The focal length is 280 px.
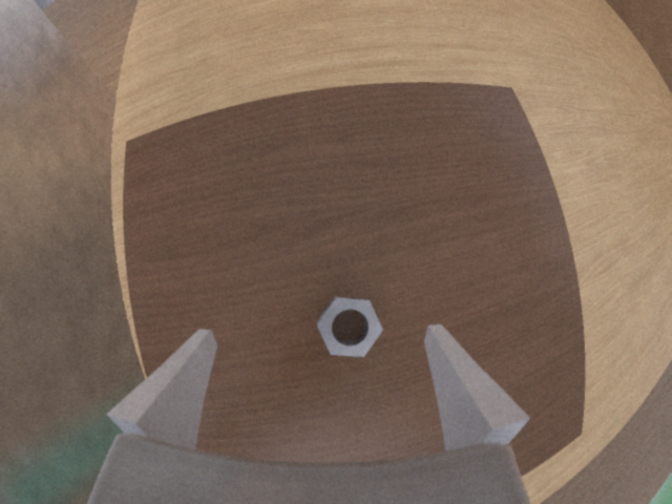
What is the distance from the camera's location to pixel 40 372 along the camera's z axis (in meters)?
0.25

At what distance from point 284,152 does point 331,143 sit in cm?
3.9

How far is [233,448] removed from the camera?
182 mm

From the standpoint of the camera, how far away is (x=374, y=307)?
20.6 centimetres

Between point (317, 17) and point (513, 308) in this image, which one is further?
point (317, 17)

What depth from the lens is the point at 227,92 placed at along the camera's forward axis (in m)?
0.23

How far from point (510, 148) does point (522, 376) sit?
22.2cm

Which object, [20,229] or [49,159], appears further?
[49,159]

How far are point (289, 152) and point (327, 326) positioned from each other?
0.14 meters

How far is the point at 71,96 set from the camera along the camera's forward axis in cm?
42.4

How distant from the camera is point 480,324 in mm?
209

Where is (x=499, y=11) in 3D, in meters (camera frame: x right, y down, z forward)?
(0.262, -0.387, 0.283)

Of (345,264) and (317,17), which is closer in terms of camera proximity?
(345,264)

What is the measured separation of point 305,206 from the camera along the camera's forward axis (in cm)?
21.2

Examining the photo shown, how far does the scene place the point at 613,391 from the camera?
0.21 metres

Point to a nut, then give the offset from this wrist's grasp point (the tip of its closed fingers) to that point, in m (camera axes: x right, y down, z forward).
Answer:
[361,339], offset (0.025, 0.024, 0.074)

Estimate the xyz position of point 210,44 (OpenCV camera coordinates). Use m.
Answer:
(-0.139, -0.230, 0.234)

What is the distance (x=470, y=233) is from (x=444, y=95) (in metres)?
0.14
